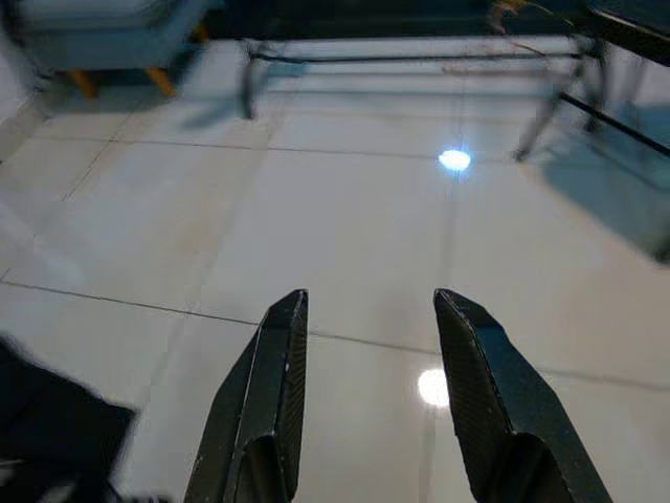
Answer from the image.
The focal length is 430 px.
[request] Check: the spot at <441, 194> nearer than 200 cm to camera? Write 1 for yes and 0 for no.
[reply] 1
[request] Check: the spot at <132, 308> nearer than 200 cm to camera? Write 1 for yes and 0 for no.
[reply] 1
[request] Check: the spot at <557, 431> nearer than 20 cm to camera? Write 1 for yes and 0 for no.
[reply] 1
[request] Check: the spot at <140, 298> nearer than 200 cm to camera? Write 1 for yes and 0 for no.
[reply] 1
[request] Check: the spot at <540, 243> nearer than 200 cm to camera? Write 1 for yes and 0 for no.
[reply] 1
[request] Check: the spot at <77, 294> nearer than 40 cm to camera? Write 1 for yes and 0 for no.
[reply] 0
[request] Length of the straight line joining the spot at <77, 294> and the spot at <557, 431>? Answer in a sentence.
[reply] They're about 111.9 cm apart.
